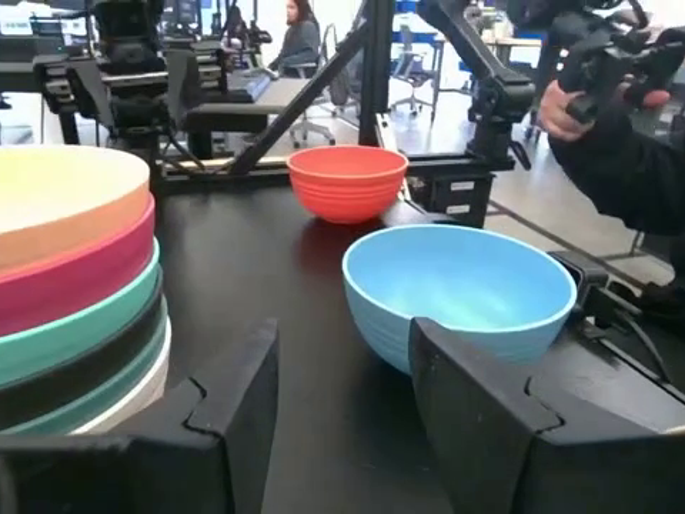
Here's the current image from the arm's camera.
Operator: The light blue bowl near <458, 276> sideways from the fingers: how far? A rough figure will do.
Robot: It's 11cm right.
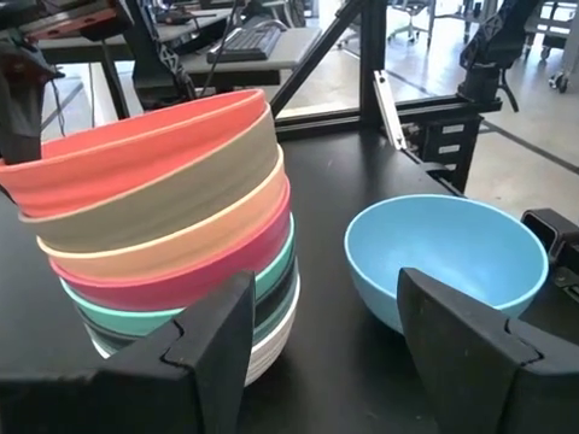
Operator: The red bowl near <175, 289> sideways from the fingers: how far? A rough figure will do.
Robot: It's 7cm left.
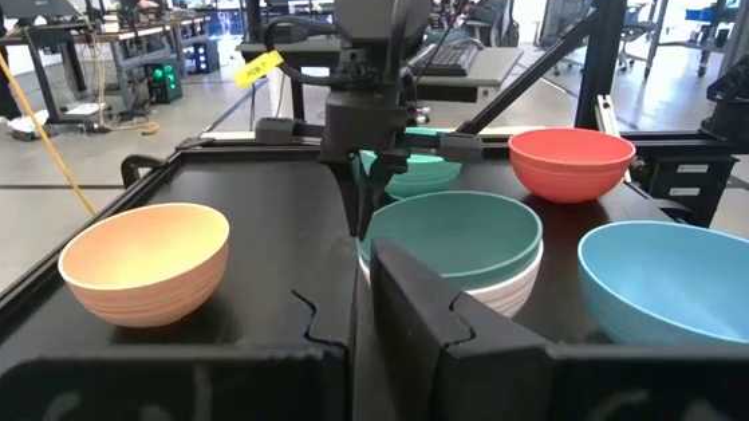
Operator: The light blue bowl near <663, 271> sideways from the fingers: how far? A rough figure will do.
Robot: It's 29cm right.
